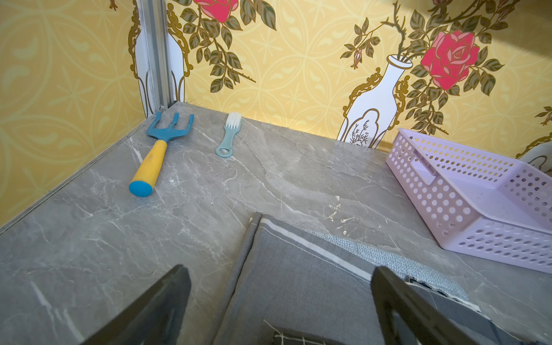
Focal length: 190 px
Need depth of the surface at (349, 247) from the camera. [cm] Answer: 23.8
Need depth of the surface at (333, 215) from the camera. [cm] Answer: 30.0
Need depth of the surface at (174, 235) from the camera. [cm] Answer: 21.9
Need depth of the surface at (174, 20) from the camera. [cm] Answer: 41.1
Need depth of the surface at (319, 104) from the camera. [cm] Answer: 50.5
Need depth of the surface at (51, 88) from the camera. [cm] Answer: 24.8
